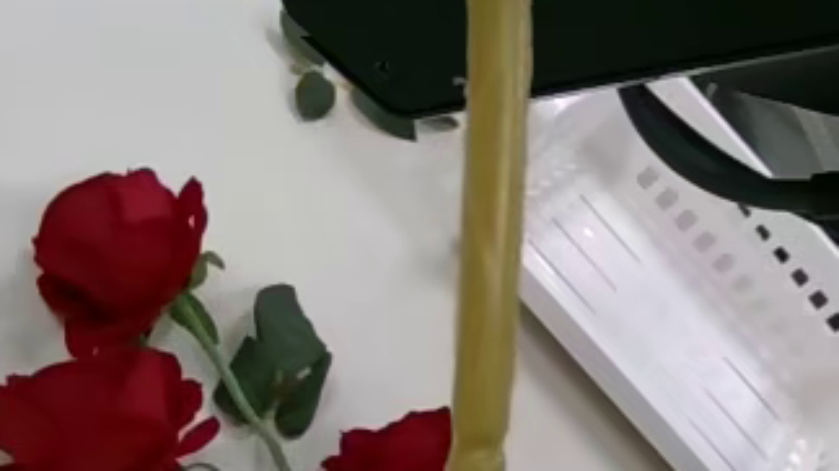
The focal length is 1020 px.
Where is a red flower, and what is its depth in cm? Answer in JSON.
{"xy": [68, 438], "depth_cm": 36.8}
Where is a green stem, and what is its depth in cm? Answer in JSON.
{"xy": [179, 311], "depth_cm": 47.3}
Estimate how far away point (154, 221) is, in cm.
44.5
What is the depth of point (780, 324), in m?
0.896
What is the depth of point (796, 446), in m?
0.827
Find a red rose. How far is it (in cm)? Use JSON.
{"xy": [107, 260], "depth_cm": 43.5}
